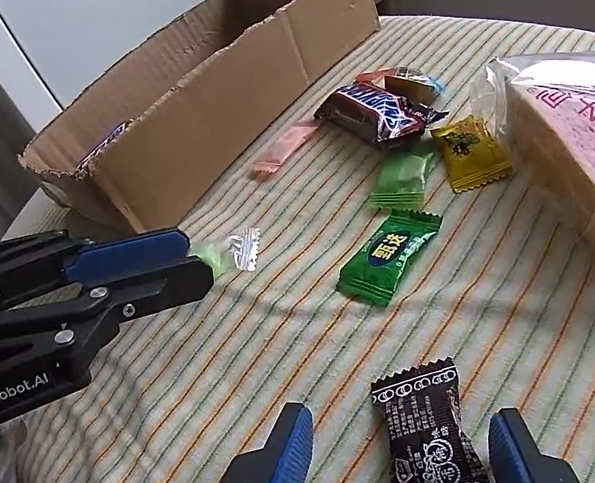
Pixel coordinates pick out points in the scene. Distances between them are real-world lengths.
est. distance point (45, 323) to point (256, 419): 3.2 inches
farther target (point (413, 195), point (45, 323)): Point (413, 195)
depth reading for point (132, 440): 6.5 inches
true distance point (321, 146) to point (43, 447): 8.5 inches
depth of point (321, 146): 9.7 inches
distance to point (43, 447) minus distance to point (256, 419): 1.4 inches
distance from camera to point (302, 344): 6.4 inches
